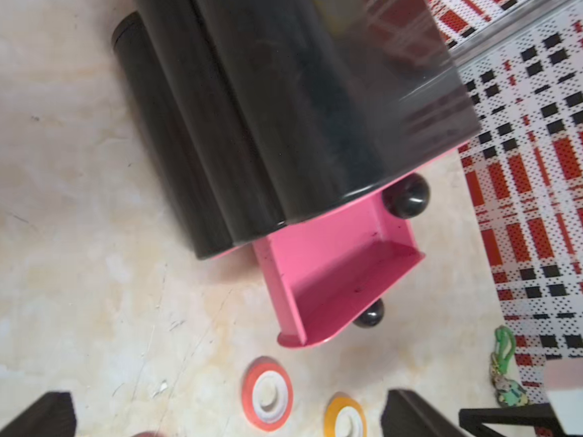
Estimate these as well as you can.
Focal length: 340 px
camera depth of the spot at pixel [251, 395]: 29.2 centimeters
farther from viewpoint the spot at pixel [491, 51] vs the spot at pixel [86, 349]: the spot at pixel [491, 51]
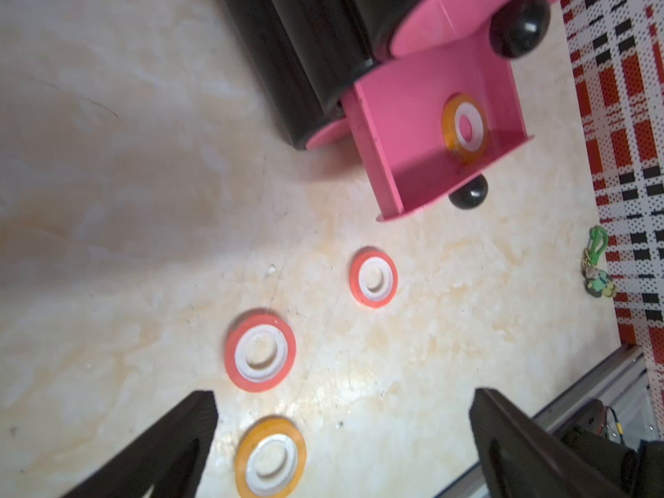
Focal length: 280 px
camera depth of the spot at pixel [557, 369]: 40.7 centimeters
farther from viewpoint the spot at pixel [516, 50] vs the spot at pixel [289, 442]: the spot at pixel [289, 442]
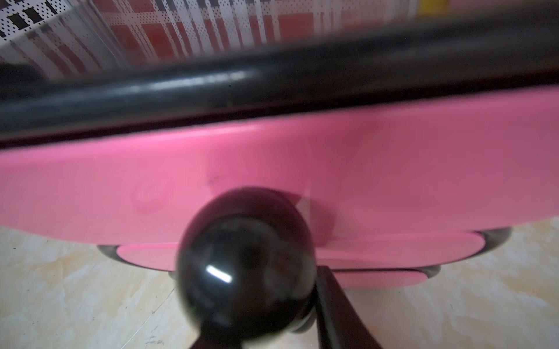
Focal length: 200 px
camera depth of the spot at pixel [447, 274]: 16.6 centimeters
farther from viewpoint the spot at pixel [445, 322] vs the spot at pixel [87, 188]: the spot at pixel [445, 322]
